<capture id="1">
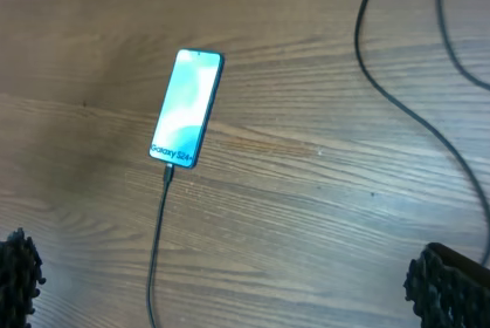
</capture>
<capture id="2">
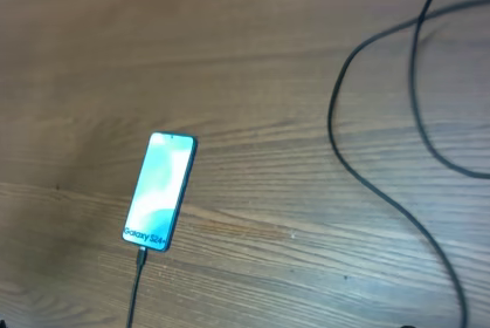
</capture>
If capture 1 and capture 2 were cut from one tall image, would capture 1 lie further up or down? down
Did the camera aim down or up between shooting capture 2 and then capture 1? down
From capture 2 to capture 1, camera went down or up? down
